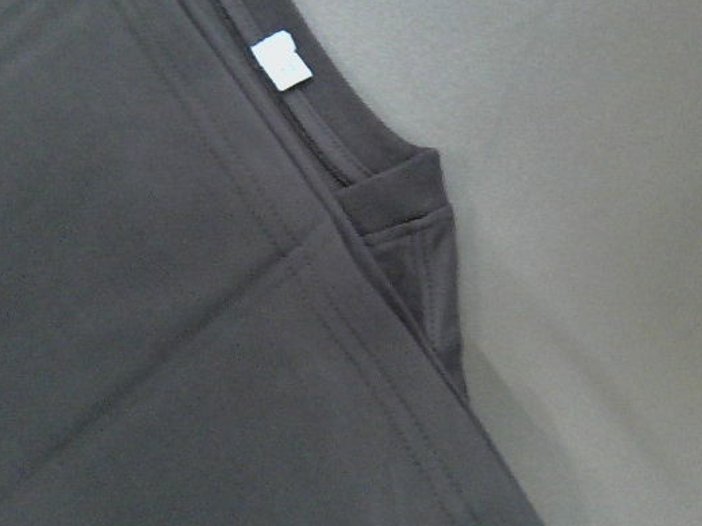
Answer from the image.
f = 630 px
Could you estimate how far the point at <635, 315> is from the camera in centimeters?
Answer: 19.8
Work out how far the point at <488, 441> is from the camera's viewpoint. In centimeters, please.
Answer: 19.5
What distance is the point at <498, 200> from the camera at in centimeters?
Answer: 20.4
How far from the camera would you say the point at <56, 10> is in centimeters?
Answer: 21.9
